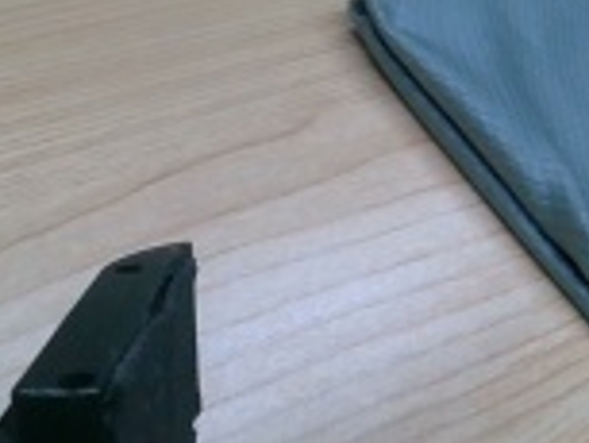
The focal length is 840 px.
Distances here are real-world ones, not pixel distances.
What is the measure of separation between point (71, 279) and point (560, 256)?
4.03 inches

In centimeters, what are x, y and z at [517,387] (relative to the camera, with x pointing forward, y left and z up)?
(16.1, -4.4, -3.3)

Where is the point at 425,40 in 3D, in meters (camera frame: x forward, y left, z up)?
(0.206, -0.032, 0.044)

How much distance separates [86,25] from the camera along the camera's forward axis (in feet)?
0.661

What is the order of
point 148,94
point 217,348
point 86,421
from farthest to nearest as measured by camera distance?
1. point 148,94
2. point 217,348
3. point 86,421

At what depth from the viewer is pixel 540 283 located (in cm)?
18.0

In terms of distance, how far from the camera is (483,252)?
0.596 feet

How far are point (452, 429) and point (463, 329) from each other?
0.075ft

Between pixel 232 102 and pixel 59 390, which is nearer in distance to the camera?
pixel 59 390

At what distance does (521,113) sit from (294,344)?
8.7 centimetres

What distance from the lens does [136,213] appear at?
16.9 cm

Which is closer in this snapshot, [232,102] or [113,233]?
[113,233]

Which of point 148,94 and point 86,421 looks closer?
point 86,421

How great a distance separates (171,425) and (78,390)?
0.80 inches

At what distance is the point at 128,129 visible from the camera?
0.183 metres

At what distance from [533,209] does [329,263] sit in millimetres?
48

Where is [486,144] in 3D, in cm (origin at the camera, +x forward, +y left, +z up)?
(19.1, -4.4, 1.7)

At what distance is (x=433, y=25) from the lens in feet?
0.696

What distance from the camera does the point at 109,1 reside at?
20.8 cm

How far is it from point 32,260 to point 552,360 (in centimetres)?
10.4

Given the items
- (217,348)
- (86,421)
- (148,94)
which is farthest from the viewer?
(148,94)

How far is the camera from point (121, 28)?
0.203m

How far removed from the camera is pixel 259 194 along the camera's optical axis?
7.06 inches
